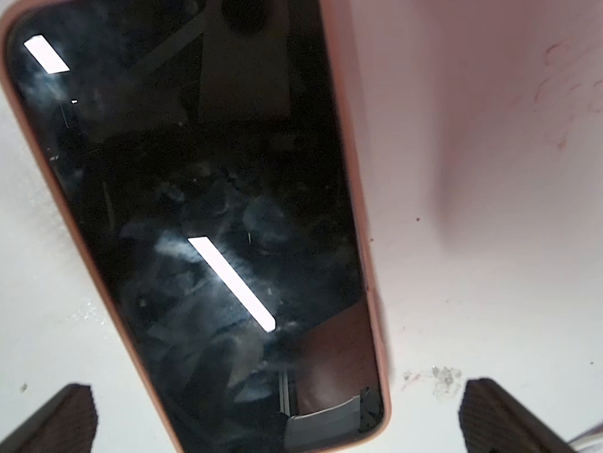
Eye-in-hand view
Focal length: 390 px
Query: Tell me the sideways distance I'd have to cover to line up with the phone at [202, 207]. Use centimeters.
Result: Estimate: 2.0 centimeters to the left.
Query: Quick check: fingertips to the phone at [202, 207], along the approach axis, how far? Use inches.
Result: Roughly 1.0 inches ahead of the tips.
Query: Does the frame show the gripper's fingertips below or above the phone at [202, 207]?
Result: The gripper's fingertips appear below the phone at [202, 207] in the frame.
